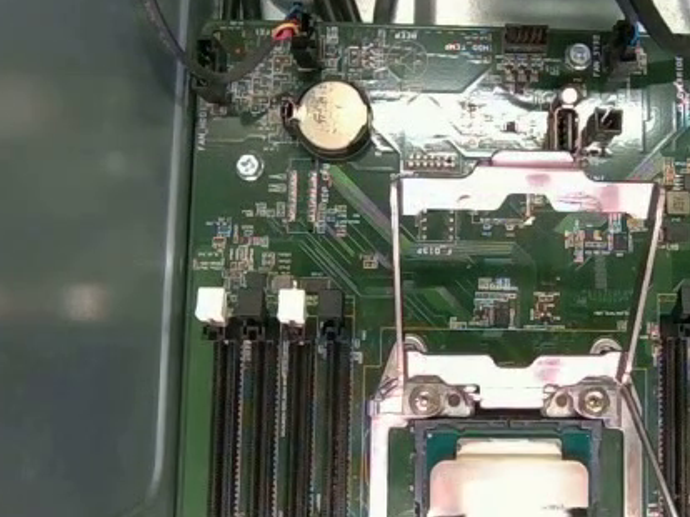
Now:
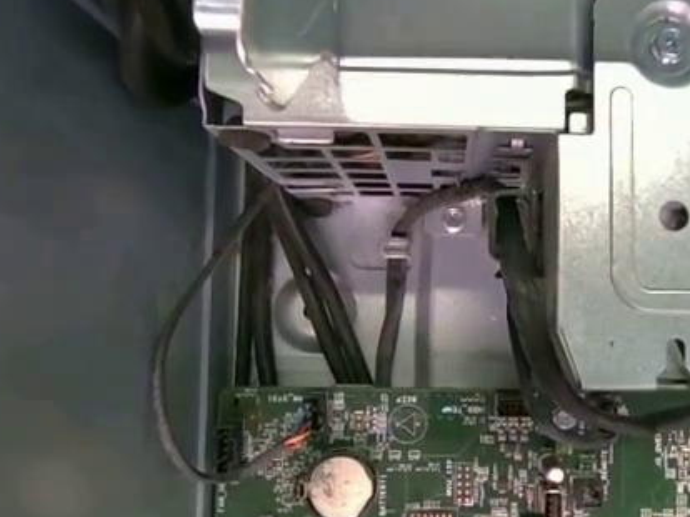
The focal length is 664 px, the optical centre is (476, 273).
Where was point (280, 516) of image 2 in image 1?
[266, 154]
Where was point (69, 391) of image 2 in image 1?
out of view
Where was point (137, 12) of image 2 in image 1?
out of view
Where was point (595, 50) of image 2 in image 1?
out of view
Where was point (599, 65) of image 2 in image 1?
out of view
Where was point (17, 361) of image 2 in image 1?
out of view
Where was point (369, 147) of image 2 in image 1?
out of view
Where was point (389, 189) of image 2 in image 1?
out of view
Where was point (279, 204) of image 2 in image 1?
out of view
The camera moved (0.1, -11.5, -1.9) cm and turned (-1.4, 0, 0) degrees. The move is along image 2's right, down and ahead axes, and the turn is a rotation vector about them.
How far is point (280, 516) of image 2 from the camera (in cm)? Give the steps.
In image 1: (266, 154)
Lens distortion: small
With the camera's turn undone = (266, 154) rotated by (1.4, 0, 0) degrees = (265, 137)
Disparity in y = 137 − 516 = -379 px
Pixels from centre = 137 − 273 = -136 px
Depth = (focal length × move down − pixels from centre × move ahead) / disparity = (664 × (-11.5) − (-136) × (-1.9)) / (-379) = (-7636 − 258.4) / (-379) = -7894.4 / (-379) = 20.8 cm
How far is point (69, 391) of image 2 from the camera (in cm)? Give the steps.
In image 1: out of view, so can't triangulate
Depth by eye ≈ 13.2 cm
